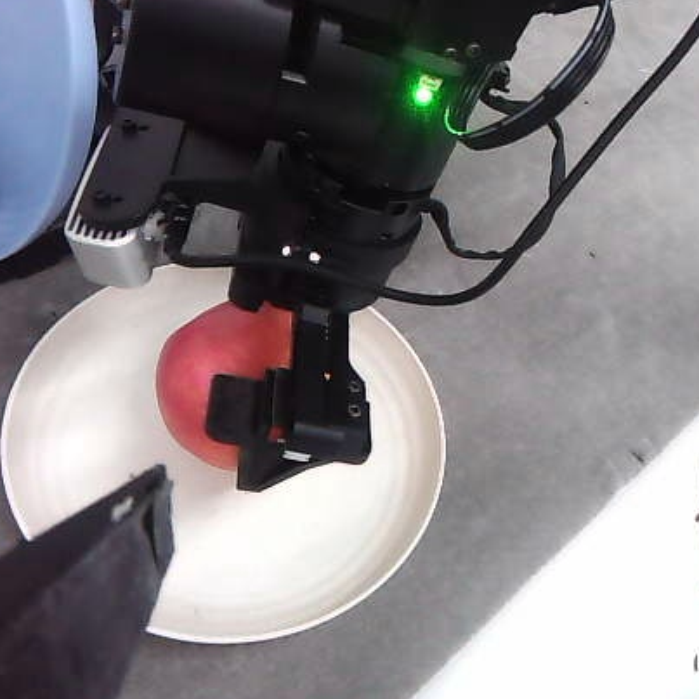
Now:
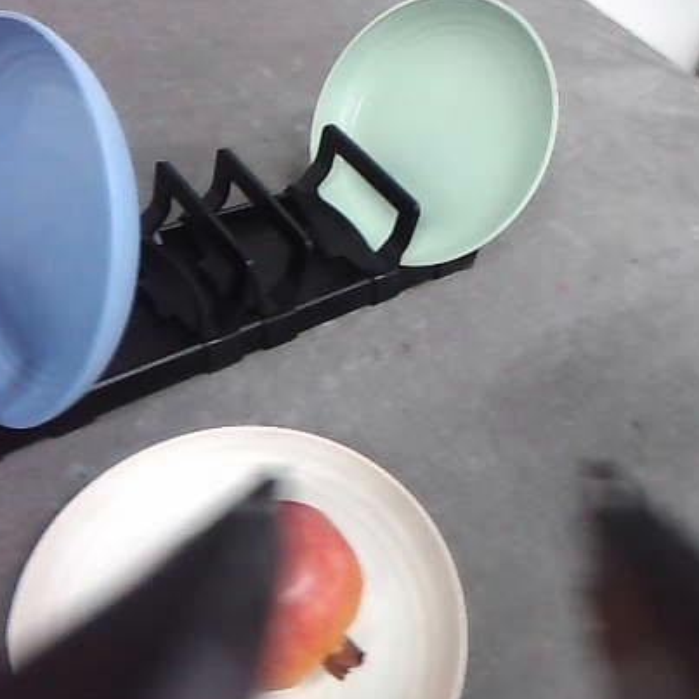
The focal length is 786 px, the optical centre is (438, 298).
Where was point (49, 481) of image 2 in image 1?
[21, 319]
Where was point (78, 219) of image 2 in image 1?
[24, 41]
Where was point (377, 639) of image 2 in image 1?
hidden
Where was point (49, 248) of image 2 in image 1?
out of view
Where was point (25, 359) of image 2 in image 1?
out of view
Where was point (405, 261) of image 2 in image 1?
hidden
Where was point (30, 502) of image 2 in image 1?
[4, 339]
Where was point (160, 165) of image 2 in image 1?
out of view
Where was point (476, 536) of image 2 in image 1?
[447, 358]
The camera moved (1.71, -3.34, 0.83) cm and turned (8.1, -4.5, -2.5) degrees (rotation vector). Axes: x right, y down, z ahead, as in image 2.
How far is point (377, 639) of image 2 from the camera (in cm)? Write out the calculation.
Same point in image 1: hidden, so can't triangulate
Estimated depth ≈ 39.1 cm
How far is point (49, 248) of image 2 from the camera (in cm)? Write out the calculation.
Same point in image 1: out of view, so can't triangulate
Estimated depth ≈ 40.2 cm
